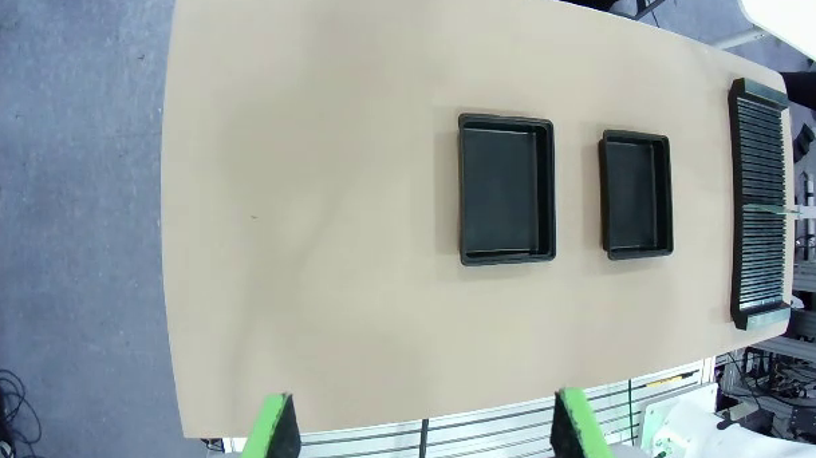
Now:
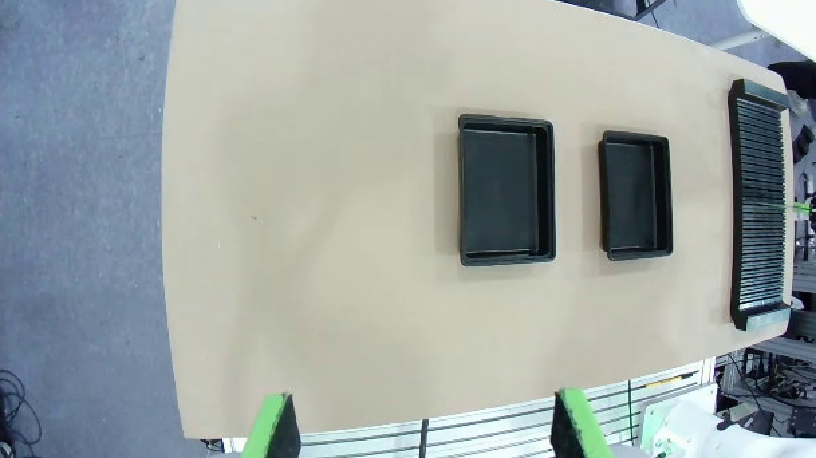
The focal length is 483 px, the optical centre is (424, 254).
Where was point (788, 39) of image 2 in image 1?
[788, 38]
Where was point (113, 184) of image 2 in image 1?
[112, 183]
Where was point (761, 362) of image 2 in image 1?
[761, 361]
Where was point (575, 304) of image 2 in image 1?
[575, 304]
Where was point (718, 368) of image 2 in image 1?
[718, 368]
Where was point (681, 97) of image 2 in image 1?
[681, 96]
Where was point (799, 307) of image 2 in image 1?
[799, 306]
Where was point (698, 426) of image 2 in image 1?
[698, 426]
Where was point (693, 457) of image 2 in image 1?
[693, 457]
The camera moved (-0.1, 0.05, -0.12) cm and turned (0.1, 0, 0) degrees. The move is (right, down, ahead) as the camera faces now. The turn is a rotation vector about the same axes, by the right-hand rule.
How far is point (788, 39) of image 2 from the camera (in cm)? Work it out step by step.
Match in image 1: (788, 38)
Lens distortion: too large to triangulate
Depth by eye: about 86.4 cm
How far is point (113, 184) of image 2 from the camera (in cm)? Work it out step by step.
Match in image 1: (112, 183)
Lens distortion: too large to triangulate
Depth by eye: about 122.8 cm
